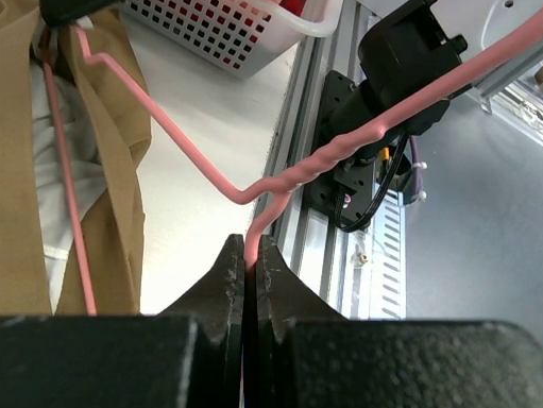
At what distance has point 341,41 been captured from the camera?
0.56 metres

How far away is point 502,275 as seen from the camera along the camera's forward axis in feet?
1.56

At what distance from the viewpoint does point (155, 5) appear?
1.157ft

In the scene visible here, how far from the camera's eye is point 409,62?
32.3cm

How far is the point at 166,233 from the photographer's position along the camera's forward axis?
0.30 m

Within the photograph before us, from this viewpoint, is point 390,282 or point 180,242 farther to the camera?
point 390,282

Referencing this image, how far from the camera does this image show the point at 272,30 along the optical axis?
0.34 meters

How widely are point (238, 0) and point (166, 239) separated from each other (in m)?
0.19

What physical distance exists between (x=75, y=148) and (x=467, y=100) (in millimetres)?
600

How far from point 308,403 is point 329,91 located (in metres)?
0.46

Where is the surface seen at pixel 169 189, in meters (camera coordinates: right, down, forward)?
(-0.079, -0.011, 0.318)

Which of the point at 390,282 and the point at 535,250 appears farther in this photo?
the point at 535,250

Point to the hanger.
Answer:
(359, 145)

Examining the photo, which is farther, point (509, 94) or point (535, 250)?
point (509, 94)

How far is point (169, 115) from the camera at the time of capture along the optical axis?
35.4 cm

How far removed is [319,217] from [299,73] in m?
0.19

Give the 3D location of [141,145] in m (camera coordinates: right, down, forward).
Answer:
(-0.098, -0.045, 0.312)

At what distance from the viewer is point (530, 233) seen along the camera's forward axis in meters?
0.55
